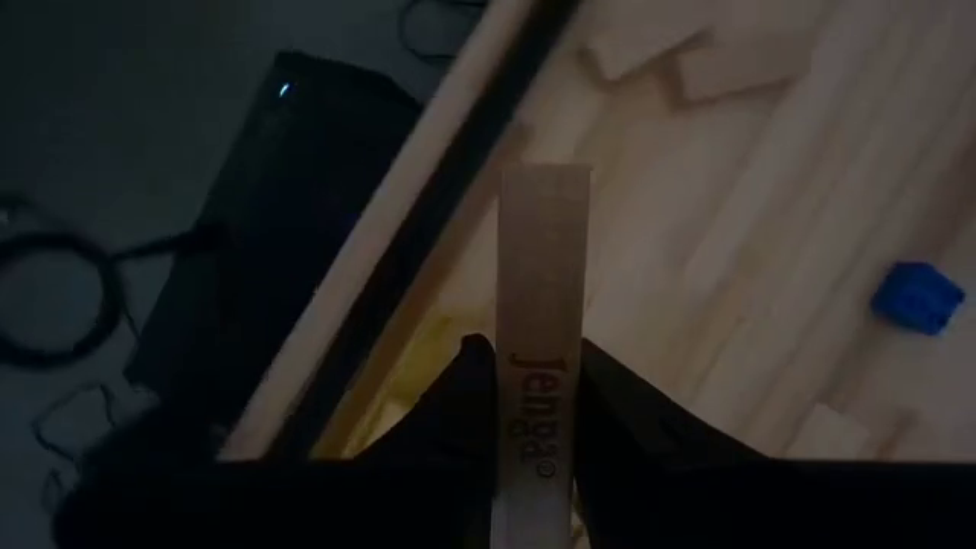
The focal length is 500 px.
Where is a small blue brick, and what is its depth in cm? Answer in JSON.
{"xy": [917, 299], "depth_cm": 28.3}
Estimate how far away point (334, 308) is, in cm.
26.3
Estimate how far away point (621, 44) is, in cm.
27.3
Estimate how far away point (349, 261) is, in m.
0.26
